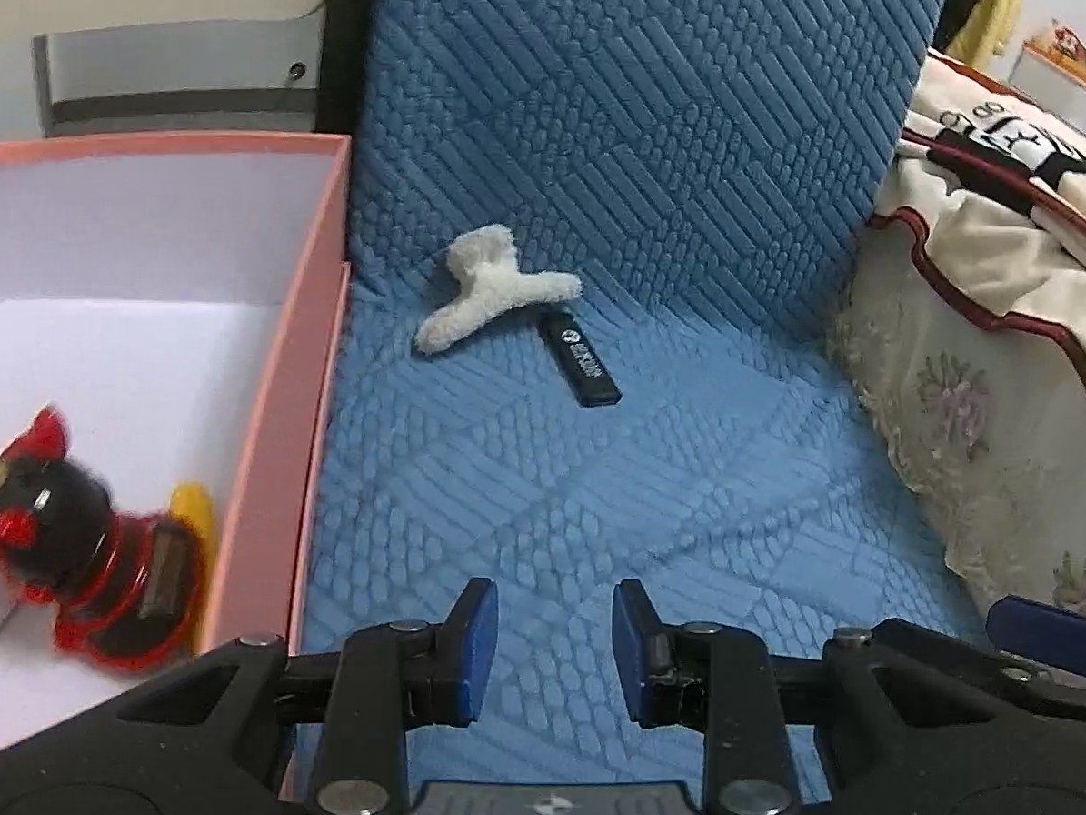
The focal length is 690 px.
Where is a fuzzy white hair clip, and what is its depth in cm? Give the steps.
Position in the image: (478, 257)
Edge pixels: (466, 232), (499, 315)
Span in the image = √((499 - 466)² + (315 - 232)²) = 89 px
True span ≈ 5.4 cm
Distance from the camera = focal length × true span / span in the image = 690 × 5.4 / 89 = 41.9 cm
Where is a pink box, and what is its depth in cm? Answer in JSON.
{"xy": [155, 286], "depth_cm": 37.7}
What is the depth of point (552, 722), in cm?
25.4
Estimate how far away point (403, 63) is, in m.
0.330
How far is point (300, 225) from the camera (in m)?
0.367
